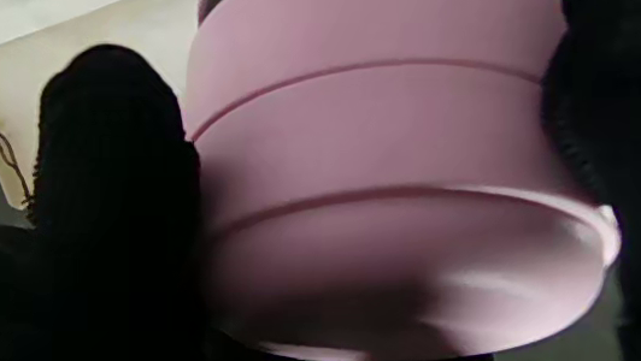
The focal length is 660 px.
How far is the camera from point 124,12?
63.8 centimetres

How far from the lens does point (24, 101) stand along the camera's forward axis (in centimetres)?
58.2

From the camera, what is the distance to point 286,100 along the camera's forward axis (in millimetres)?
88

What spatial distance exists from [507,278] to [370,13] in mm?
40

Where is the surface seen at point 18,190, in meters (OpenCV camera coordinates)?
(-0.271, 0.009, 0.571)

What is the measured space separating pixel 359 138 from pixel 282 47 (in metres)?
0.019

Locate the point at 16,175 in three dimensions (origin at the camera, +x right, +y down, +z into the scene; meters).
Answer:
(-0.274, -0.005, 0.571)

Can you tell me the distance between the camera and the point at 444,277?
0.282 ft

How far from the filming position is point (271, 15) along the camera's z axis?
9.5 cm

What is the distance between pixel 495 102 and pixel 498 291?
2.5 cm

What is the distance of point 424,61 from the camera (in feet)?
0.285

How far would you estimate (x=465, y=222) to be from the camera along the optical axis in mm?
82

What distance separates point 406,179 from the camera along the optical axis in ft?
0.263

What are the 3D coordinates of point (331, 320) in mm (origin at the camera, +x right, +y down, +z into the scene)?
(1, 19, 92)

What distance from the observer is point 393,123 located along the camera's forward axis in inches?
3.28
